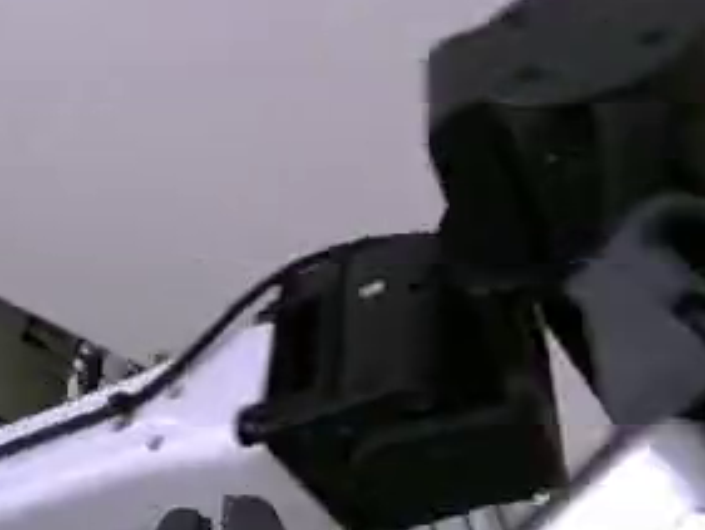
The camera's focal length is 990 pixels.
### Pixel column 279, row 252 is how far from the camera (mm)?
922

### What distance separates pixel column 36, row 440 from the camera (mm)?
352

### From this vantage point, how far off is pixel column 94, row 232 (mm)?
895

